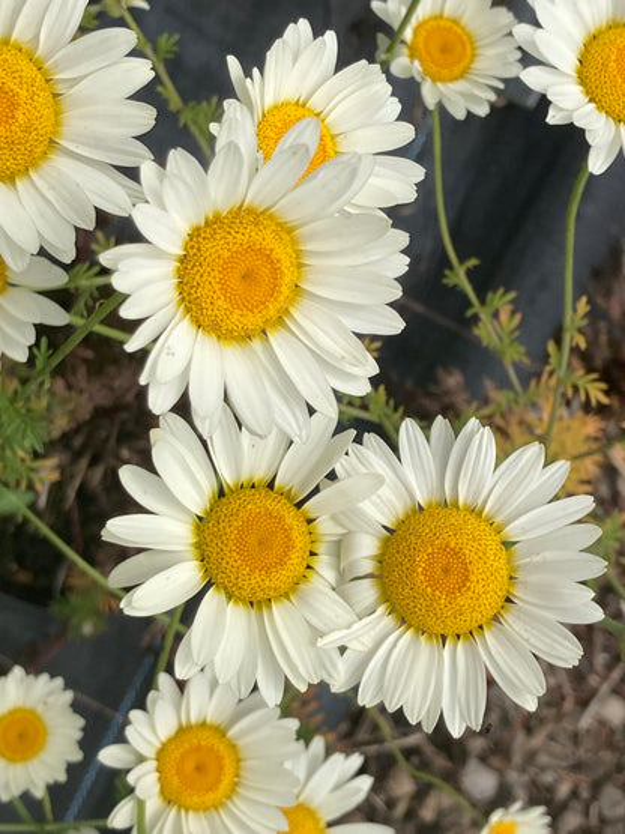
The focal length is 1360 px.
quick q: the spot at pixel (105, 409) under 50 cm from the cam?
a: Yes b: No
a: Yes
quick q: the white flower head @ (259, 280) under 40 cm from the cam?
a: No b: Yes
b: Yes
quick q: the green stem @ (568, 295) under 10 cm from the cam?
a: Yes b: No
b: No
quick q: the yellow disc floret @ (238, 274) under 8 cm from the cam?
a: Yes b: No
b: No
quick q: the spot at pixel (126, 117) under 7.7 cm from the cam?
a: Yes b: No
b: No
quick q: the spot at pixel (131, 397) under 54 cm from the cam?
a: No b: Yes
b: Yes
